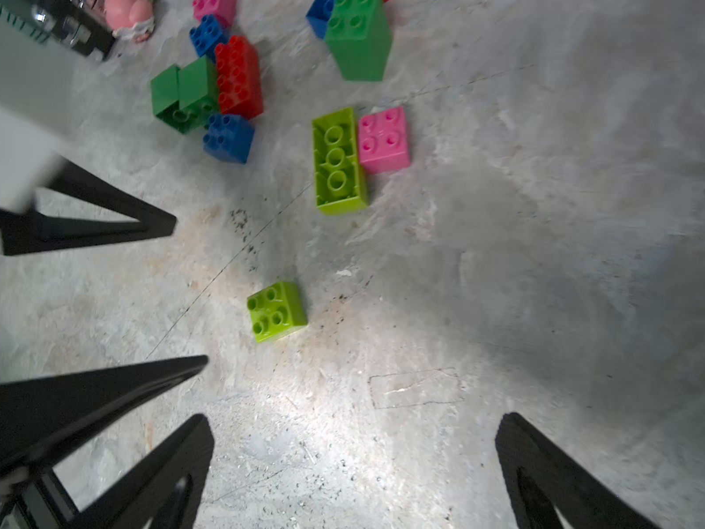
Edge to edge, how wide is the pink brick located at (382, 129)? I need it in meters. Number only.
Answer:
0.032
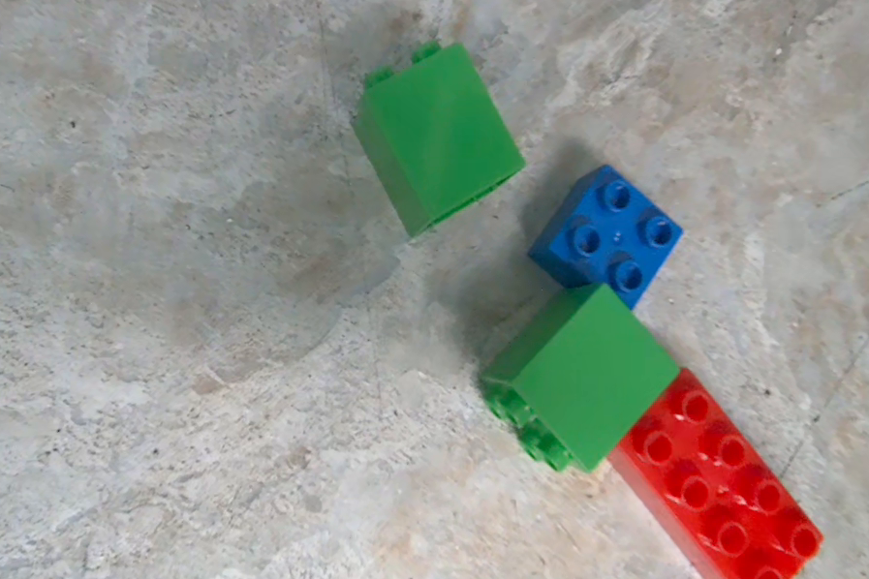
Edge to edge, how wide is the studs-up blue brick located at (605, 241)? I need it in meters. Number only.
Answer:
0.035
